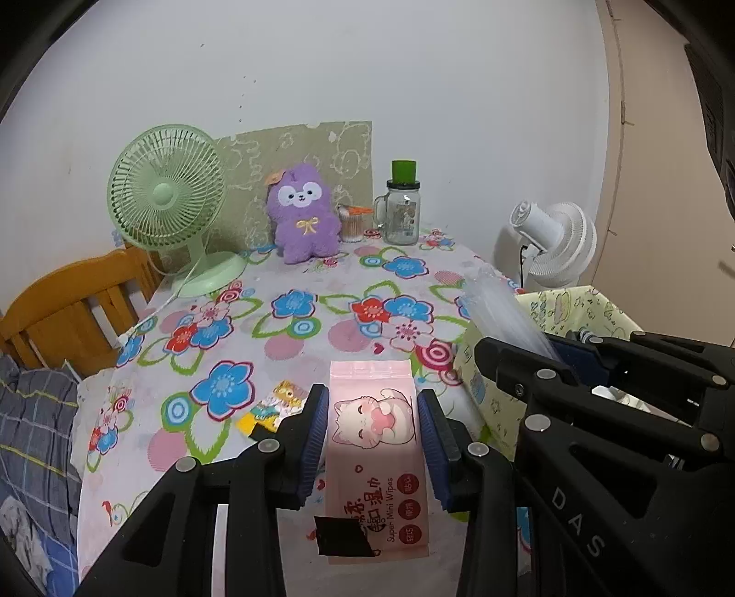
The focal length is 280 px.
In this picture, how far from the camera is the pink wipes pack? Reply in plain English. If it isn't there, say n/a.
About 102 millimeters.
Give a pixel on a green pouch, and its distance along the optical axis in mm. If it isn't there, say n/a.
n/a
